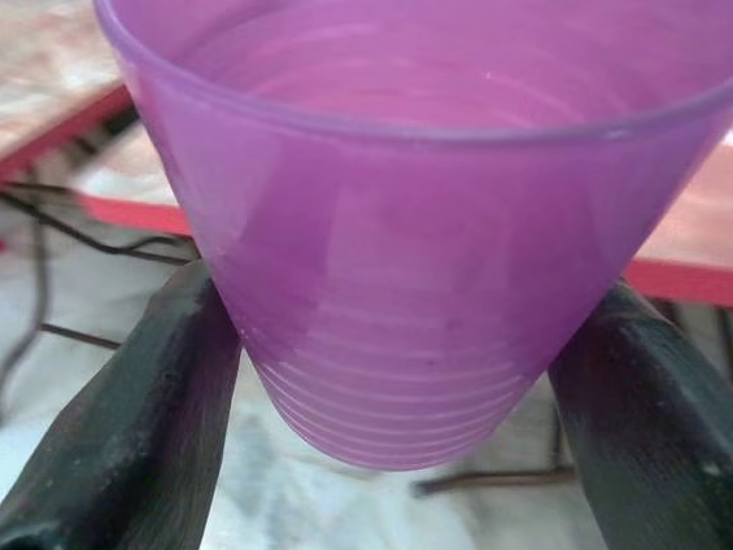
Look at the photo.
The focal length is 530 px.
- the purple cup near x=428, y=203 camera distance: 4.9 cm
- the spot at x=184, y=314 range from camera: 7.1 cm
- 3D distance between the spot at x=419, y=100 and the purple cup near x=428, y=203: 5.0 cm
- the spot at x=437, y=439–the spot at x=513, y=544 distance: 79.6 cm
